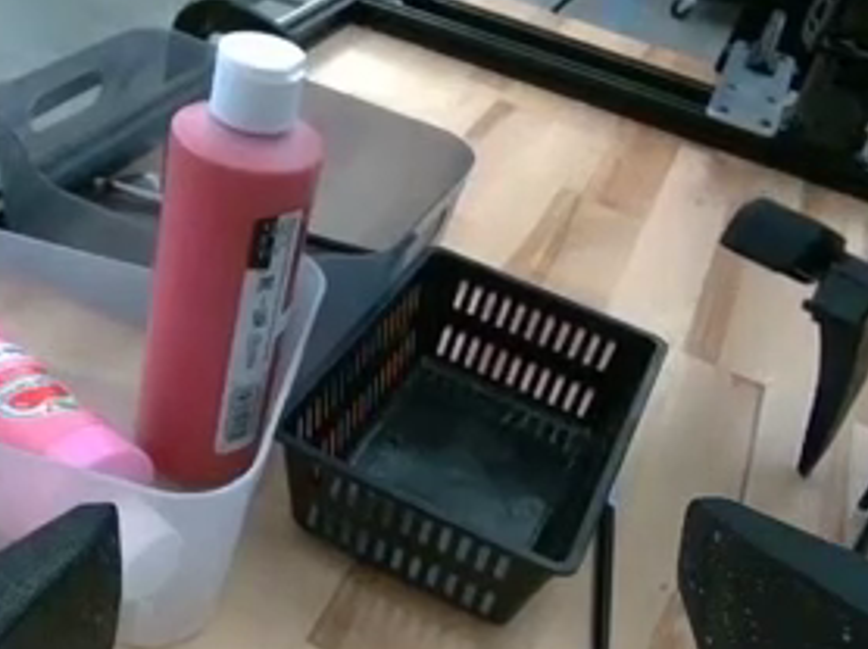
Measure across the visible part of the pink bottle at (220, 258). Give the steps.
Physical size: about 4.5 cm
Opposite edges: (160, 246), (295, 273)
Apparent size = sqrt((295 - 160)^2 + (273 - 246)^2) = 138 px
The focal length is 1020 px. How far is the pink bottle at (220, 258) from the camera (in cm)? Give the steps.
Depth = focal length * physical size / apparent size = 1020 * 4.5 / 138 = 33.3 cm
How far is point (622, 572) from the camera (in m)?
0.39
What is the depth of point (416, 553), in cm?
35.0
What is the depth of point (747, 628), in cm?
9.3
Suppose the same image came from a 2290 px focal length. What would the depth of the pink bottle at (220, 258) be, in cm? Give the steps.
Depth = focal length * physical size / apparent size = 2290 * 4.5 / 138 = 74.7 cm
